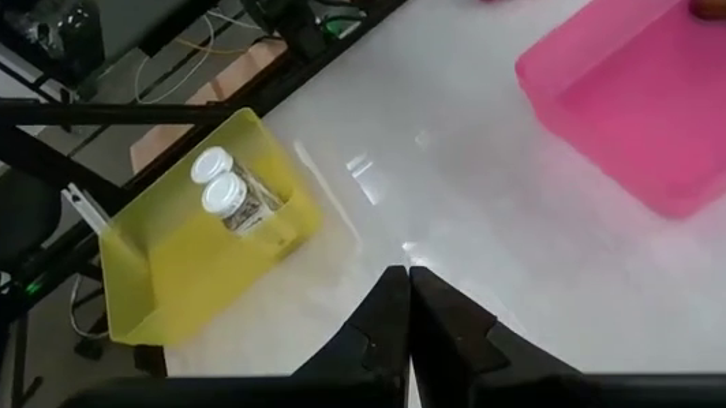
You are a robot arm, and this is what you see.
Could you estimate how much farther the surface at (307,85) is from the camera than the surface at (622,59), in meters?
0.218 m.
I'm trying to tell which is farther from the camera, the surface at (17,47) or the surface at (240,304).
The surface at (17,47).
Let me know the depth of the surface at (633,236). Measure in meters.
0.341 m.
